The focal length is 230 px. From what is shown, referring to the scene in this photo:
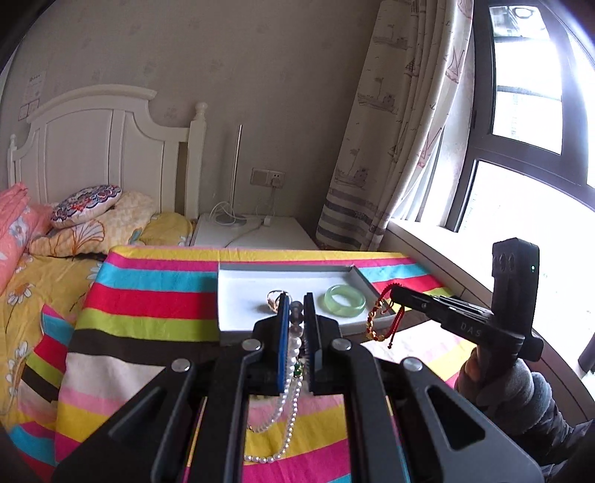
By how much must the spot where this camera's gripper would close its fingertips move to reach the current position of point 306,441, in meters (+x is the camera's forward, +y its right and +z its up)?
(0.046, 0.011, -0.175)

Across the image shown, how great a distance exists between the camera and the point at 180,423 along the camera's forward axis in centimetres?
4.1

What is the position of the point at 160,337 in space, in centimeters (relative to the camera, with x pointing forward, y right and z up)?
(25.9, -19.0, -13.0)

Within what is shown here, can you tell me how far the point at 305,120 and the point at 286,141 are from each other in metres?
0.150

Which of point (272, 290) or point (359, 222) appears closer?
point (272, 290)

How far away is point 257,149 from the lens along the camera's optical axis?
1.073m

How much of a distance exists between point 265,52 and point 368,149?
2.368 ft

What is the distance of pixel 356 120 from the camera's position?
891mm

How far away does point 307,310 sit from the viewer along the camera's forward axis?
0.104 meters

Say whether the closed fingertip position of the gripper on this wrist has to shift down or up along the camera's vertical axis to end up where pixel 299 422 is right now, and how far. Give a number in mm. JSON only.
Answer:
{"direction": "down", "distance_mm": 164}

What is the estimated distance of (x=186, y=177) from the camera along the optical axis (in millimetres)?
980

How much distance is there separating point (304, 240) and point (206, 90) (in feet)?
2.887

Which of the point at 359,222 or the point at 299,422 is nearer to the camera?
the point at 299,422

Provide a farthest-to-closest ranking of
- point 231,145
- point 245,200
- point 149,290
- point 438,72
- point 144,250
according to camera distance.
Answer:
point 245,200
point 231,145
point 438,72
point 144,250
point 149,290

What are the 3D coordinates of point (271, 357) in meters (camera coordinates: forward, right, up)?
(0.072, -0.009, -0.039)

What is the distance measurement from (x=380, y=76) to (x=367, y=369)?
3.731ft

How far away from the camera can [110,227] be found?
639 millimetres

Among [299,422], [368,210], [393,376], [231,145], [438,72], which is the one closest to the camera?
[393,376]

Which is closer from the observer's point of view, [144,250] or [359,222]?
[144,250]

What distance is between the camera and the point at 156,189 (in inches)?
38.05

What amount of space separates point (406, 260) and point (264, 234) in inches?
23.61

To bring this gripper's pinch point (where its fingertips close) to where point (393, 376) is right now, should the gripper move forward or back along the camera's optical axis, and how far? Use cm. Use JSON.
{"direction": "back", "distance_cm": 6.8}

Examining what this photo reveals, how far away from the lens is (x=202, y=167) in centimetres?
103.2

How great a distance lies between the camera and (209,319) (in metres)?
0.319

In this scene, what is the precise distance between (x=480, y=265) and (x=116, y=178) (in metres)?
1.599

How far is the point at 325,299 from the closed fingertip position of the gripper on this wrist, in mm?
281

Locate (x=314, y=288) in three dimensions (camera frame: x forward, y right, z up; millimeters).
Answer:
(446, 36, -87)
